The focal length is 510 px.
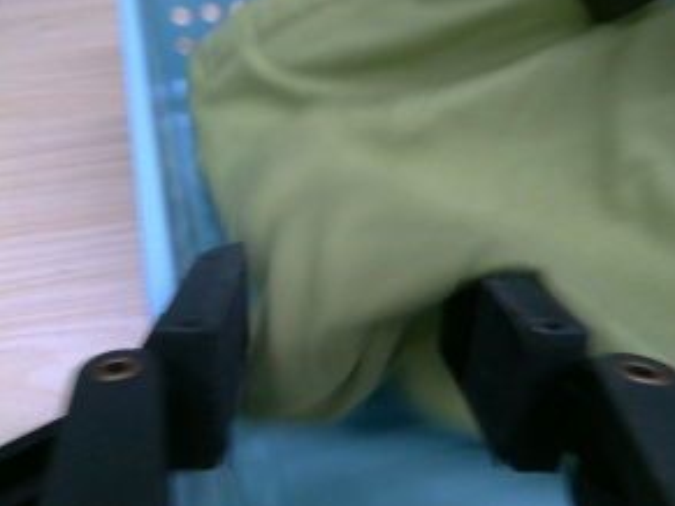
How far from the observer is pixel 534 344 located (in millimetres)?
73

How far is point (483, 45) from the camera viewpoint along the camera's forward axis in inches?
7.45

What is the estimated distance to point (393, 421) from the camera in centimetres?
17.0

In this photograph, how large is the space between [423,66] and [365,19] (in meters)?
0.028

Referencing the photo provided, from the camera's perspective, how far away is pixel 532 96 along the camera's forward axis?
0.183 meters

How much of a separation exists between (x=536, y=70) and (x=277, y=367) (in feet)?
0.459

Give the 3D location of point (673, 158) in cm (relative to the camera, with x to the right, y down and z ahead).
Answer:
(11.6, -3.3, 18.2)

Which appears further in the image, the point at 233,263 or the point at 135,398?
the point at 233,263

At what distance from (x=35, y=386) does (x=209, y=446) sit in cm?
12.9

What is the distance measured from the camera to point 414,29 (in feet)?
0.611

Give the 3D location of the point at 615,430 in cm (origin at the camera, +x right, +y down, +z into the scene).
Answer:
(3.3, 2.1, 6.2)

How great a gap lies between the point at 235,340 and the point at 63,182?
18.5 cm

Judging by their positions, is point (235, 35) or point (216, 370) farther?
point (235, 35)

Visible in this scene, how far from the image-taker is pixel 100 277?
0.652ft

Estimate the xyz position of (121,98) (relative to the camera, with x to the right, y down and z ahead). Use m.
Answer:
(-0.117, -0.084, 0.266)

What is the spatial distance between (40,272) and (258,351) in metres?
0.130

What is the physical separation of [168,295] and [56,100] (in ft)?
0.767

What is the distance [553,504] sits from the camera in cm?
15.9

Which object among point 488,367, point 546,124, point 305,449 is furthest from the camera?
point 546,124

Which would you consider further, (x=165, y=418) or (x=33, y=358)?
(x=33, y=358)

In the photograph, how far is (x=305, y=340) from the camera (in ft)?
0.374

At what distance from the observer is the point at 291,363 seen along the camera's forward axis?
118mm

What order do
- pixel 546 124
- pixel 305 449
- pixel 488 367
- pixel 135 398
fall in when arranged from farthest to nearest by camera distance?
pixel 546 124
pixel 305 449
pixel 488 367
pixel 135 398
